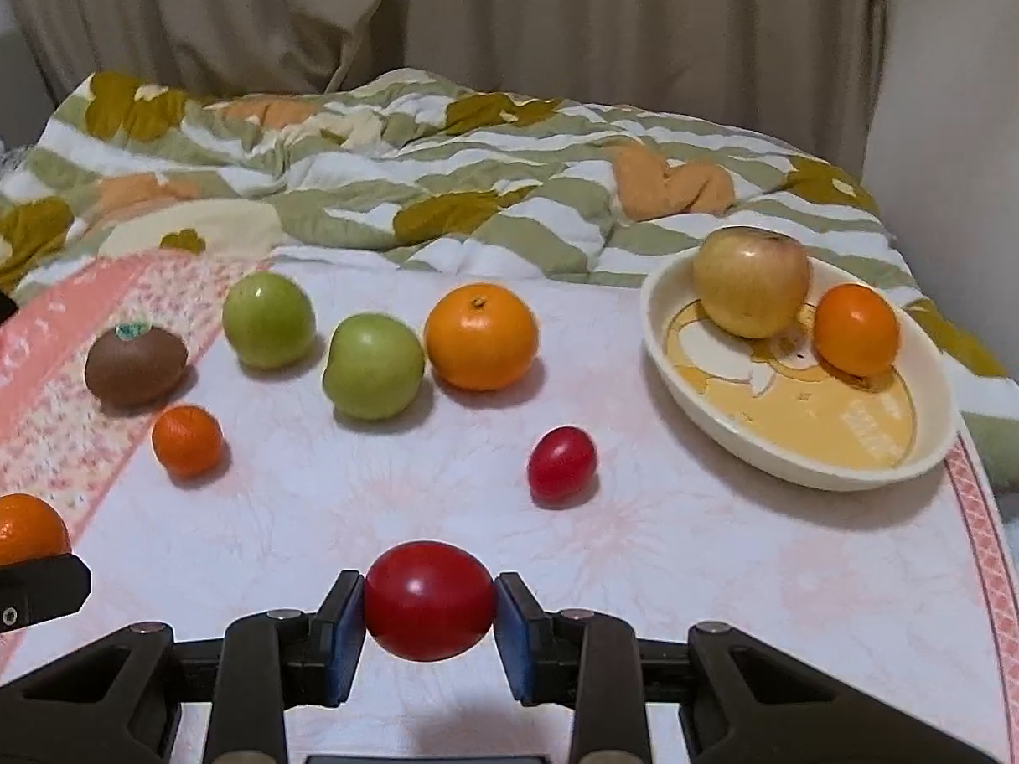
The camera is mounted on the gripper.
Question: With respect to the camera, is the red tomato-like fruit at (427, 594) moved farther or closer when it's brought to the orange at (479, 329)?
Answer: farther

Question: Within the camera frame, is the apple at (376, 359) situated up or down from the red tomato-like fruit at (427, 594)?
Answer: up

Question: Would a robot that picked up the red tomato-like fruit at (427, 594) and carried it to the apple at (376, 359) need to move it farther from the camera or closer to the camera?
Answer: farther

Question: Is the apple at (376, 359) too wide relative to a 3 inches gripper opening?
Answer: No

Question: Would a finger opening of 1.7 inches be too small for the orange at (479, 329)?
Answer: Yes

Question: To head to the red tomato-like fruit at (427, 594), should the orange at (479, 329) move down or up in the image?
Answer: down

